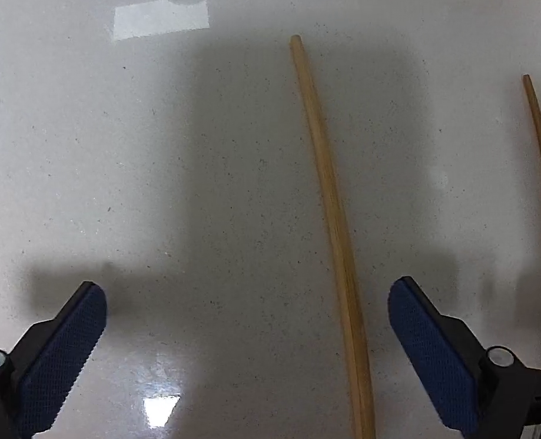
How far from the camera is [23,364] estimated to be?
65mm

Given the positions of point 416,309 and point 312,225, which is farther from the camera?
point 312,225

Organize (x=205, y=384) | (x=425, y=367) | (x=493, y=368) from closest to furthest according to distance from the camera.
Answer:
(x=493, y=368) → (x=425, y=367) → (x=205, y=384)

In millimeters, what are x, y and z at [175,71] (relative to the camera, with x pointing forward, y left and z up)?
(134, 38, 60)

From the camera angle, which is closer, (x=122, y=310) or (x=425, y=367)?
(x=425, y=367)

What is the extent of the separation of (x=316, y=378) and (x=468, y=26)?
0.622 feet

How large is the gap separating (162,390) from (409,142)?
5.42 inches

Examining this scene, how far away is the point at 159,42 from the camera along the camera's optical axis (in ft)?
0.444

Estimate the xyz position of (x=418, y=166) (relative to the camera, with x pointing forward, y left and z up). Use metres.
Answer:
(0.140, -0.062, 0.021)

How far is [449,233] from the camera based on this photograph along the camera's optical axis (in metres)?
0.138

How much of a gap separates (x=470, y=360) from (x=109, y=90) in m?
0.154

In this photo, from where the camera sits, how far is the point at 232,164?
132 mm

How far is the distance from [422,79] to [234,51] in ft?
0.283

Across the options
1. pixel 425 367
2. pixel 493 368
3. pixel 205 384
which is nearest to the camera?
pixel 493 368

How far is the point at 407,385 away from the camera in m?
0.129

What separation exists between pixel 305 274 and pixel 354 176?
0.042 m

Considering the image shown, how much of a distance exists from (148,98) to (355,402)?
0.474ft

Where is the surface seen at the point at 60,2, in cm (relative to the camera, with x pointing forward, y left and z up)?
(13.3, 10.4, 10.7)

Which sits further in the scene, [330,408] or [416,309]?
[330,408]

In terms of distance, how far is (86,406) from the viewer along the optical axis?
11.4cm

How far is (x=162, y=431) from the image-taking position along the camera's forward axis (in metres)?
0.116

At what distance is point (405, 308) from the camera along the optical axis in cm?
10.6

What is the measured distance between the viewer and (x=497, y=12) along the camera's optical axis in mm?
162
